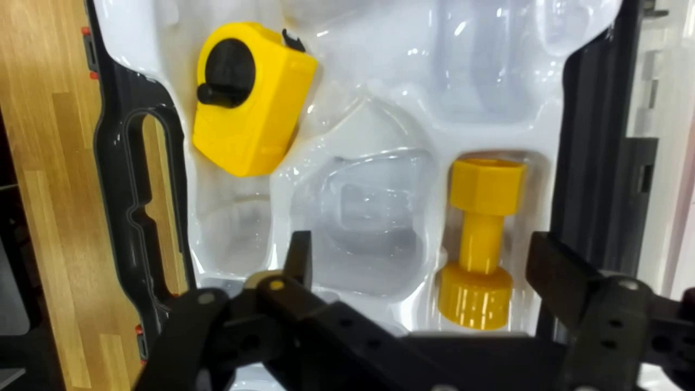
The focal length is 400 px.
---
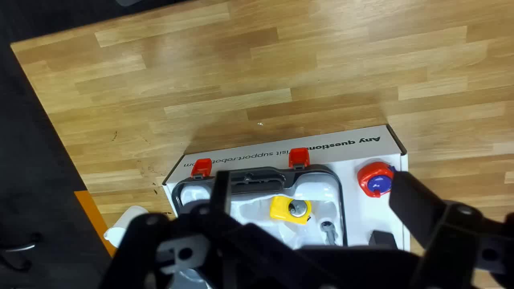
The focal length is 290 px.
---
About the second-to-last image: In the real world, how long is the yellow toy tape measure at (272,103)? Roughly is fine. 0.06 metres
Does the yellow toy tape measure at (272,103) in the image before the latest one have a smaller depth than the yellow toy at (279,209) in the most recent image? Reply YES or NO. YES
